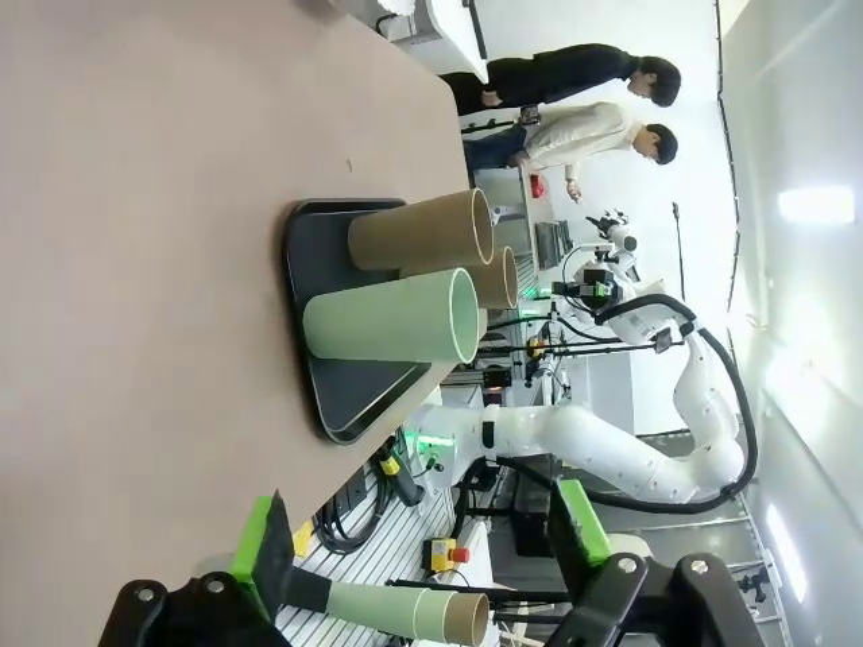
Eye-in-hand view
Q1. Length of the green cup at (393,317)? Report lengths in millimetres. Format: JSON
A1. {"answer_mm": 172}

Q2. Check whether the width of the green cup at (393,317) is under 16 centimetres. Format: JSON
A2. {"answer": true}

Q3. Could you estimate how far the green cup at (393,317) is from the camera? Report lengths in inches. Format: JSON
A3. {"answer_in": 16.7}

